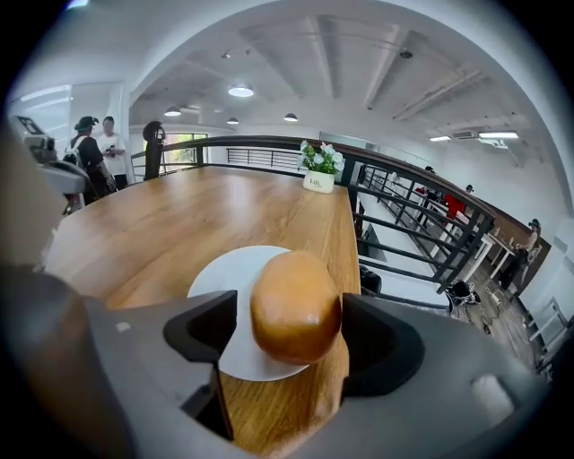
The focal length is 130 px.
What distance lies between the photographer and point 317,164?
0.448 metres

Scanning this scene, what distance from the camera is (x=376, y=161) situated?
2.108 feet

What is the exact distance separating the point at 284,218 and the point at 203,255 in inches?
7.05

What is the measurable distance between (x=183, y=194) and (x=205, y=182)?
0.159 metres

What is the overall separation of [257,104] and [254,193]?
7.119 meters

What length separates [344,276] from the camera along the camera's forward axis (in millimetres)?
171

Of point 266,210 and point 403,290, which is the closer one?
point 266,210

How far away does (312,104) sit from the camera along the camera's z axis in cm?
437.4

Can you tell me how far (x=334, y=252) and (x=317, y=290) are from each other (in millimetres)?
147

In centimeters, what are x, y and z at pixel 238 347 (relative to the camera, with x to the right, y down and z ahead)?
(-4.2, 9.9, 8.4)

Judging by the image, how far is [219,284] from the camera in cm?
13.3

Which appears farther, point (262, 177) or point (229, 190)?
point (262, 177)

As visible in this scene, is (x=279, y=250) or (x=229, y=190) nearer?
(x=279, y=250)

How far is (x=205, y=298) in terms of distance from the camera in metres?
0.061

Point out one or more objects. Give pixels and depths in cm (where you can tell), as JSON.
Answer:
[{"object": "small potted plant", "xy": [319, 161], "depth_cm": 43.8}, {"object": "small white plate", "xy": [224, 278], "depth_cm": 14.1}, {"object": "round golden-brown bun", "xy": [295, 304], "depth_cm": 7.2}, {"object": "black railing", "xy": [421, 214]}]

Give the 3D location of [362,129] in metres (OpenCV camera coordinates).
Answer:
(2.999, -3.977, 4.419)

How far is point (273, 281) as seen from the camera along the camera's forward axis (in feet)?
0.282

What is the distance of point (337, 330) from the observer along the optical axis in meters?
0.073
